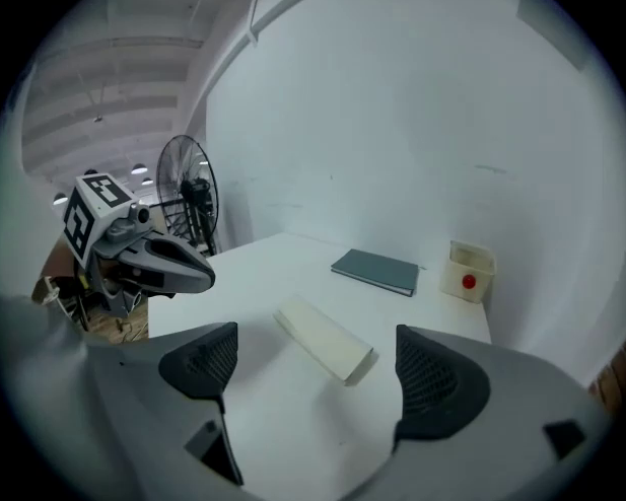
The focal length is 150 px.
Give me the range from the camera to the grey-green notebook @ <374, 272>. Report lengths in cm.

It's roughly 39.6 cm from the lens.

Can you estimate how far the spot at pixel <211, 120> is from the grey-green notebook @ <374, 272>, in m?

Roughly 2.052 m.

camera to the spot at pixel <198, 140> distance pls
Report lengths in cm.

It's roughly 220.6 cm from the lens.

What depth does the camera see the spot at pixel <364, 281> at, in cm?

Its depth is about 37.8 cm.

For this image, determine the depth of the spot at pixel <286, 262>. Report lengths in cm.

About 49.9 cm.

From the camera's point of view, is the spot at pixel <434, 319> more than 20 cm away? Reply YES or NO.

YES

